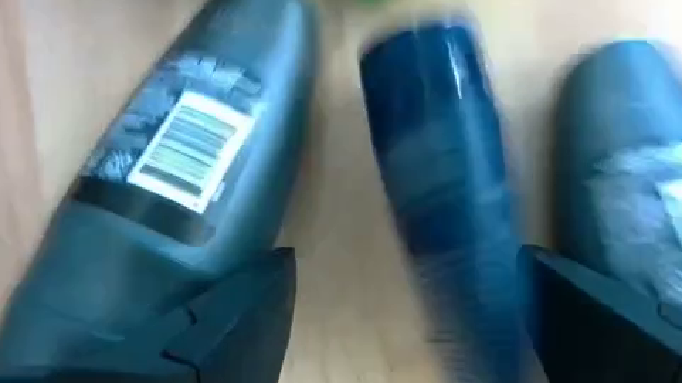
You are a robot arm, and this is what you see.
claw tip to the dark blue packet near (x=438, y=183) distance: 28 millimetres
